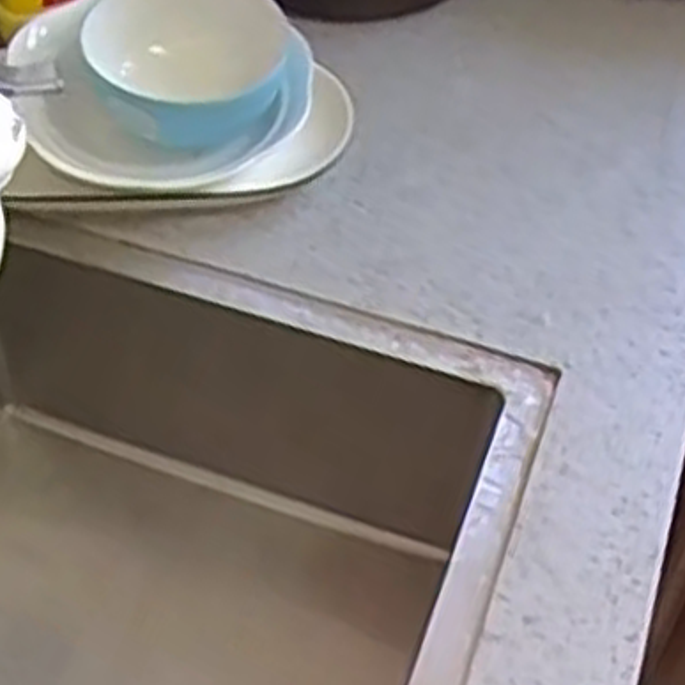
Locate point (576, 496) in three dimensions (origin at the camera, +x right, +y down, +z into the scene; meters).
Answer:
(0.121, 0.079, 0.659)

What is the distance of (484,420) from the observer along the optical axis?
2.352ft

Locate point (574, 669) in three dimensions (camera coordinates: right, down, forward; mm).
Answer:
(107, 151, 598)

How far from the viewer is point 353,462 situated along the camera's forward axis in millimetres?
787

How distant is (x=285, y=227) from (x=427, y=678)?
0.966 feet

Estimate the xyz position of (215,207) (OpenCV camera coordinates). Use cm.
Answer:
(-7.8, -8.2, 76.1)

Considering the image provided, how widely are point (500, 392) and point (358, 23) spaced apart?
334mm

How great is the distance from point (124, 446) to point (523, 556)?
324 mm

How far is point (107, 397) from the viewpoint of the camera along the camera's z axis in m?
0.824

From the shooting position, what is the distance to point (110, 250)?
2.477ft

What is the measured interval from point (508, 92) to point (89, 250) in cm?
30.9

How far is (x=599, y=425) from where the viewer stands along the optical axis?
2.253 feet

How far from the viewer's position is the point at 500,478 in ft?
2.183

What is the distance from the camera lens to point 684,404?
0.693m

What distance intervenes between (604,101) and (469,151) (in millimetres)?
117

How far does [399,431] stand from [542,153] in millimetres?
215

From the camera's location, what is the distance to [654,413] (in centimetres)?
69.2

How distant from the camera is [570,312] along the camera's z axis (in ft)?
2.426

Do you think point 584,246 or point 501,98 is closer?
point 584,246

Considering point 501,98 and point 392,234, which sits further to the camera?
point 501,98
